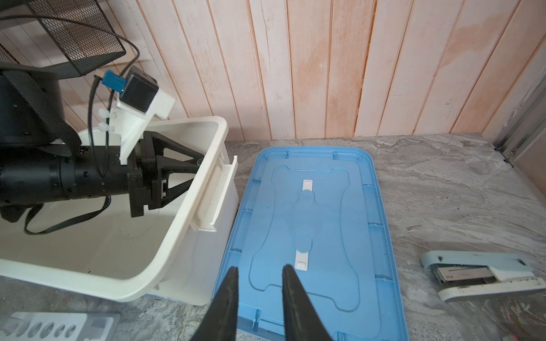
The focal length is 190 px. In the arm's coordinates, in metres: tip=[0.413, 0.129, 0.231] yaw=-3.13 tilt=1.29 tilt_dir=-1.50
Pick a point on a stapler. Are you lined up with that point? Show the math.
Stapler: at (476, 275)
Where the gripper would land if lowered straight down: (293, 339)
Offset right in the picture ≈ 0.227 m
Offset up in the picture ≈ 0.047 m
Picture right, in the arm's axes = (cos(yaw), sin(yaw)) = (cos(-3.13), sin(-3.13)) = (-1.000, -0.012)
Picture up, in the arm's axes = (-sin(yaw), cos(yaw)) = (0.012, -1.000)
Move = offset right × picture right + offset up × picture up = 0.227 × (-1.000, -0.012) + 0.047 × (0.012, -1.000) = (-0.226, -0.050) m
Target = tip + move = (0.413, 0.129) + (-0.226, -0.050) = (0.187, 0.079) m
Distance to move = √((-0.226)² + (-0.050)²) = 0.231 m
Lined up (within 0.02 m)? 0.231 ≥ 0.02, so no
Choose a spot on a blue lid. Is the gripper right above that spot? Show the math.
Blue lid: at (321, 219)
Where the gripper would land if lowered straight down: (293, 339)
Offset right in the picture ≈ 0.069 m
Offset up in the picture ≈ 0.147 m
Picture right, in the arm's axes = (cos(yaw), sin(yaw)) = (cos(-3.13), sin(-3.13)) = (-1.000, -0.012)
Picture up, in the arm's axes = (-sin(yaw), cos(yaw)) = (0.012, -1.000)
Move = offset right × picture right + offset up × picture up = 0.069 × (-1.000, -0.012) + 0.147 × (0.012, -1.000) = (-0.067, -0.148) m
Target = tip + move = (0.413, 0.129) + (-0.067, -0.148) = (0.346, -0.019) m
Distance to move = √((-0.067)² + (-0.148)²) = 0.162 m
Lined up (within 0.02 m)? 0.162 ≥ 0.02, so no
